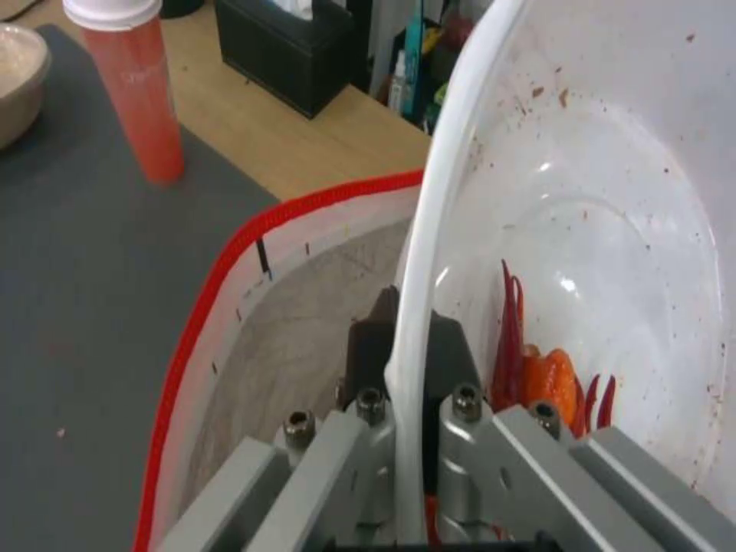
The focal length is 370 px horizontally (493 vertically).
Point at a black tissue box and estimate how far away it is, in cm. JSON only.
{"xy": [303, 60], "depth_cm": 56.9}
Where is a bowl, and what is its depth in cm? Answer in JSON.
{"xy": [24, 50], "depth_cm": 52.2}
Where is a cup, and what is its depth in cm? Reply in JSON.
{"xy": [121, 29], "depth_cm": 37.4}
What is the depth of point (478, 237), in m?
0.176
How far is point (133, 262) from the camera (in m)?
0.456
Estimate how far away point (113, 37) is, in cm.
37.8
